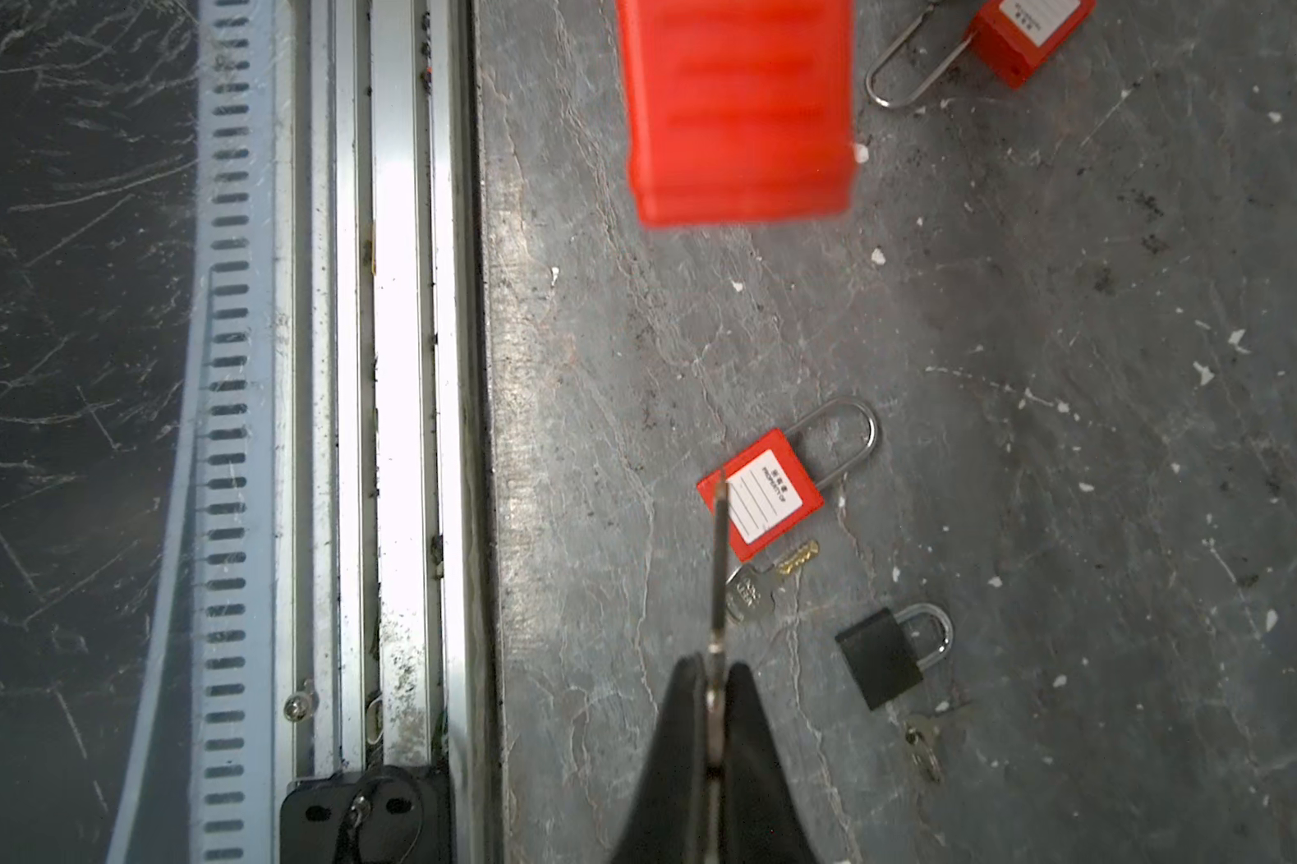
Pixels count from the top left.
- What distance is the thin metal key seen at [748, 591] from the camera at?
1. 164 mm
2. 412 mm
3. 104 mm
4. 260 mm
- 4
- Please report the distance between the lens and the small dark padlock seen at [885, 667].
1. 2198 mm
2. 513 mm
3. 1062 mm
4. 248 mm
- 4
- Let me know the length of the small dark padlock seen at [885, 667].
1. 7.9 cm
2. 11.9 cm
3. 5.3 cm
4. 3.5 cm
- 3
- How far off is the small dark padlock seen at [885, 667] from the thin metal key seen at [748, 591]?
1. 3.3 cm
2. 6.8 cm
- 2
